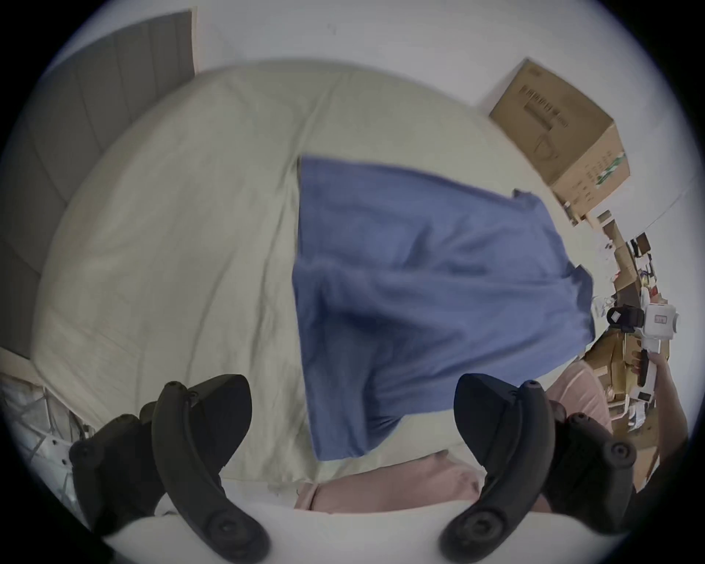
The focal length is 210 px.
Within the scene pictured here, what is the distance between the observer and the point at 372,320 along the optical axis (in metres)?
0.198

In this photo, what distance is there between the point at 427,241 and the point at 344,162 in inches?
6.13

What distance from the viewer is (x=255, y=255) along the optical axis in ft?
0.614

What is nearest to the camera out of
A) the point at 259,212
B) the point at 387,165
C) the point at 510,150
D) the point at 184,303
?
the point at 184,303

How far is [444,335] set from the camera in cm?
20.9

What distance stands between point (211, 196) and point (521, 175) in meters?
0.793

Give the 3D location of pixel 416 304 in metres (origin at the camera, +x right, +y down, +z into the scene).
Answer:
(0.065, 0.023, 0.208)

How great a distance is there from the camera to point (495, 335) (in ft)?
0.746

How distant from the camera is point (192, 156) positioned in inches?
8.50

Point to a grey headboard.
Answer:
(96, 134)

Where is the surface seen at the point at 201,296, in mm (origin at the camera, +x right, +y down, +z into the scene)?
(-142, 13, 162)

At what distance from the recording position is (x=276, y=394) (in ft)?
0.508

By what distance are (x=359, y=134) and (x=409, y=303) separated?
0.291 meters

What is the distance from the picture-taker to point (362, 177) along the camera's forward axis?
0.253 metres

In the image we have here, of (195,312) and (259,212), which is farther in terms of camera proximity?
(259,212)

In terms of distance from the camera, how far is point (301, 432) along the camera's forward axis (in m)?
0.154

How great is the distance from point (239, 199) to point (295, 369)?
19.2 cm

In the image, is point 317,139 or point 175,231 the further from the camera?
point 317,139
